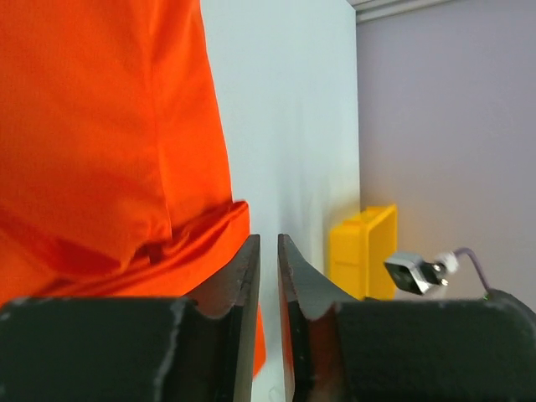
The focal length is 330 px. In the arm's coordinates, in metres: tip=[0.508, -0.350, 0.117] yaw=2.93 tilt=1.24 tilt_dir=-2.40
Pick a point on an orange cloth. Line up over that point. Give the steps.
Orange cloth: pixel (115, 180)
Where the gripper would land: (157, 231)
Offset right in the picture ~ -0.023 m
Offset up in the picture ~ 0.029 m
Picture right, in the arm's axes = (cos(yaw), sin(yaw)) = (cos(2.93), sin(2.93)) = (-0.978, 0.210)
Picture up, in the arm's axes = (-sin(yaw), cos(yaw)) = (-0.210, -0.978)
Move = offset right * picture right + offset up * picture up = -0.023 * (-0.978, 0.210) + 0.029 * (-0.210, -0.978) = (0.016, -0.033) m
New position = tip + move = (0.508, -0.350) + (0.016, -0.033) = (0.524, -0.383) m
Distance to move = sqrt(0.016**2 + (-0.033)**2) = 0.037 m
Already lined up (within 0.02 m)? 0.037 >= 0.02, so no
